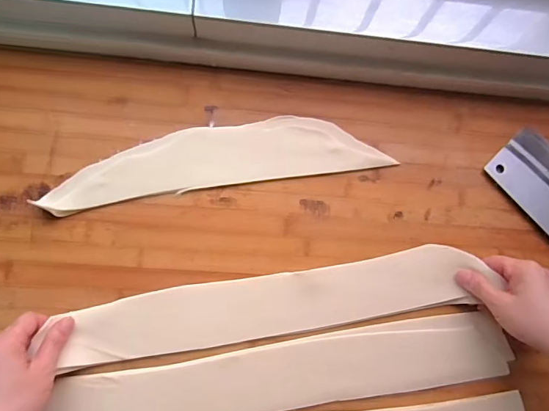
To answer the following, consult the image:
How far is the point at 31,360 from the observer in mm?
377

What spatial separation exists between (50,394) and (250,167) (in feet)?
0.914

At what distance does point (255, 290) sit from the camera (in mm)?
443

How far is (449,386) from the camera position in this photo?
1.487 feet

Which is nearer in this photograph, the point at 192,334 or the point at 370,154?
the point at 192,334

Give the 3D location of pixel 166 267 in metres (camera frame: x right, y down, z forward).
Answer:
(-0.107, 0.062, 0.447)

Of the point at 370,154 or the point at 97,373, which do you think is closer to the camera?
the point at 97,373

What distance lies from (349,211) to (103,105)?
0.922 feet

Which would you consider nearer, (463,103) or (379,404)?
(379,404)

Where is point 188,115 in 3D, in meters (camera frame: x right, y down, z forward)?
(-0.090, -0.094, 0.480)

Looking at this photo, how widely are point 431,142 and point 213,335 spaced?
31.9 cm

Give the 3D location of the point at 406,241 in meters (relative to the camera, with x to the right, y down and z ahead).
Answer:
(0.146, 0.040, 0.480)

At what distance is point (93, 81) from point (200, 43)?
0.395ft

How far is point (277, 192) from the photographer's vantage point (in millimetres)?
471

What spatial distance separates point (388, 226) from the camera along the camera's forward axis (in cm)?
48.0

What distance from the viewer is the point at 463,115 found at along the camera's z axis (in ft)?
1.671

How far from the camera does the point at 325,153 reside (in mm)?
481

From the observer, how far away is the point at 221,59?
491 mm

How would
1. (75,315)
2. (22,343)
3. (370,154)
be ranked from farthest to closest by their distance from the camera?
1. (370,154)
2. (75,315)
3. (22,343)

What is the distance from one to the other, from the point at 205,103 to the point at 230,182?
9.0 centimetres

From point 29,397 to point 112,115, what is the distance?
27.4 centimetres

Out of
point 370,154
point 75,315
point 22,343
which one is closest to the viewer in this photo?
point 22,343

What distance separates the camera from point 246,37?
47.7cm
